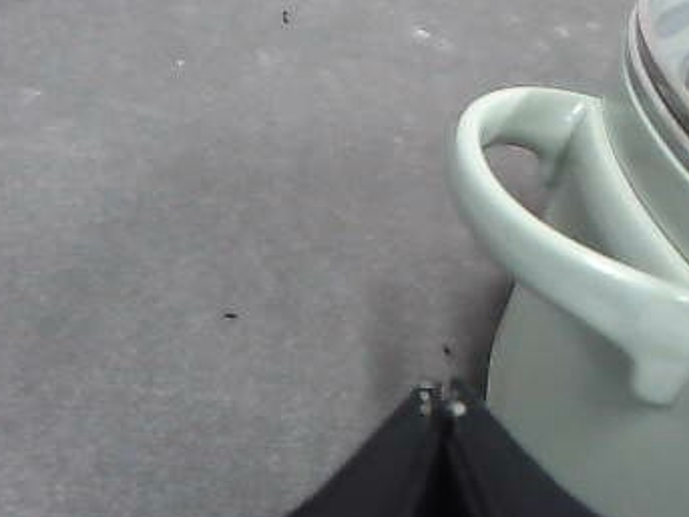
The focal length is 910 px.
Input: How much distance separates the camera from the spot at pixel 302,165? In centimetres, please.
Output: Maybe 39.0 centimetres.
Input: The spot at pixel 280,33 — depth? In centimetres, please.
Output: Roughly 48.7 centimetres from the viewpoint.
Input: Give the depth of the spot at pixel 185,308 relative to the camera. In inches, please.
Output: Depth: 12.2 inches.
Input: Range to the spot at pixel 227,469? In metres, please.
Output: It's about 0.264 metres away.
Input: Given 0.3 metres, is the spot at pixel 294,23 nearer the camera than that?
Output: No.
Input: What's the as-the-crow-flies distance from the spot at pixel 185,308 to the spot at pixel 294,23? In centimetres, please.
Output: The distance is about 24.1 centimetres.
